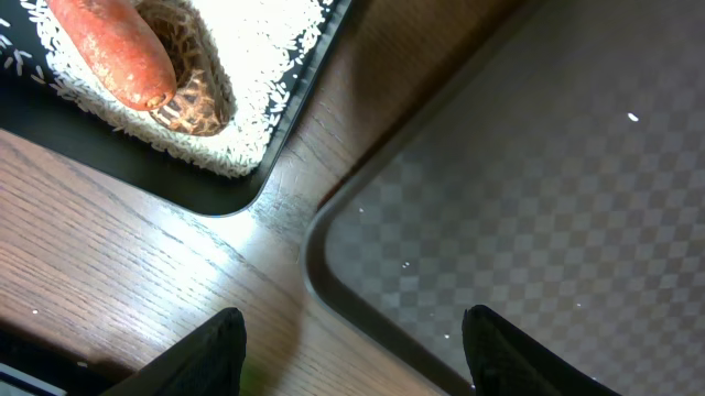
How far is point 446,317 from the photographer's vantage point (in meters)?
0.251

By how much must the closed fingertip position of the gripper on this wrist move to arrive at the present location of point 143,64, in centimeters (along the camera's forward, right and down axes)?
(4.3, -8.2, -8.6)

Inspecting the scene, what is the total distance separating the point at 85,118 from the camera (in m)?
0.184

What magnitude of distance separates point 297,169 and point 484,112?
0.112 m

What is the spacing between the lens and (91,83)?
183mm

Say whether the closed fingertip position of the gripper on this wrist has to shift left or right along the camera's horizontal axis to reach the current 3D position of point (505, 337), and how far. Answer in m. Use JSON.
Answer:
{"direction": "right", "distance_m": 0.032}

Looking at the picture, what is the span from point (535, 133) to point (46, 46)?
0.265m

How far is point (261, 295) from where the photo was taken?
0.773 ft

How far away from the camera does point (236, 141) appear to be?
19.7 centimetres

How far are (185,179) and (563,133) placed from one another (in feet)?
0.708

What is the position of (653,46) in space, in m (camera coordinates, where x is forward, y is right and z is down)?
(0.198, 0.167, -0.085)

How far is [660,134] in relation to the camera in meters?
0.215

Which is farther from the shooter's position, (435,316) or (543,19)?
(435,316)

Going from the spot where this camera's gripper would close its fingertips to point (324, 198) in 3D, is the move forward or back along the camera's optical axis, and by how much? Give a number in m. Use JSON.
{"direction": "forward", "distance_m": 0.121}

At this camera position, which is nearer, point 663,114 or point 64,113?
point 64,113

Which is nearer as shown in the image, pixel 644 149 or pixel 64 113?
pixel 64 113

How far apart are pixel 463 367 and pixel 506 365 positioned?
0.728ft

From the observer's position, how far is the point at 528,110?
0.674ft

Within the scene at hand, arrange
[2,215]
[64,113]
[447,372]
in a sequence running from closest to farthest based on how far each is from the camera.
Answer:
[64,113]
[2,215]
[447,372]

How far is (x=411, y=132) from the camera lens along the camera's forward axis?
206 millimetres

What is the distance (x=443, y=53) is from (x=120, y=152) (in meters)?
0.176

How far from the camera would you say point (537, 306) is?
252mm

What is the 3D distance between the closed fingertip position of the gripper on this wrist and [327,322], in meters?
0.161

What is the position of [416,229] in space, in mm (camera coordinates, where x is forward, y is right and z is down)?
(226, 39, 19)

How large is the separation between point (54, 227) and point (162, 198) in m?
0.101

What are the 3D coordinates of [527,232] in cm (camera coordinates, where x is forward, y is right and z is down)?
(23.1, 11.1, 2.2)

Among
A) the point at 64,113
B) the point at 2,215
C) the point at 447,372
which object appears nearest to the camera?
the point at 64,113
